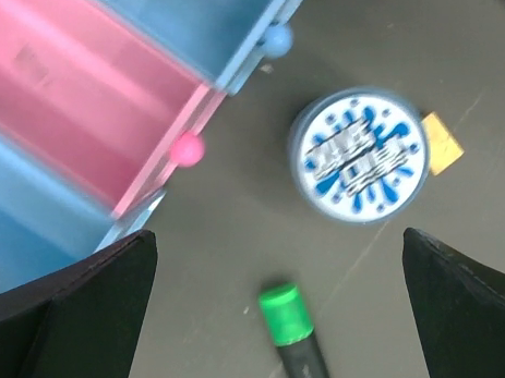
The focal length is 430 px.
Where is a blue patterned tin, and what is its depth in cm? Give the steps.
Location: (359, 154)
Opposite edges: (292, 169), (426, 142)
Size in pixels = √((426 − 292)² + (169 − 142)²) = 137 px
Real size ≈ 6.2 cm
Distance from the camera = focal length × real size ÷ size in pixels = 430 × 6.2 ÷ 137 = 19.5 cm
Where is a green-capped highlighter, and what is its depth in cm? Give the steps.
Location: (301, 369)
Opposite edges: (283, 364), (321, 351)
Size in pixels = √((321 − 283)² + (364 − 351)²) = 40 px
Real size ≈ 2.6 cm
Distance from the camera = focal length × real size ÷ size in pixels = 430 × 2.6 ÷ 40 = 27.9 cm
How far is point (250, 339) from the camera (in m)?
0.29
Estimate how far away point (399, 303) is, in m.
0.28
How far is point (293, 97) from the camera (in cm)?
26.0
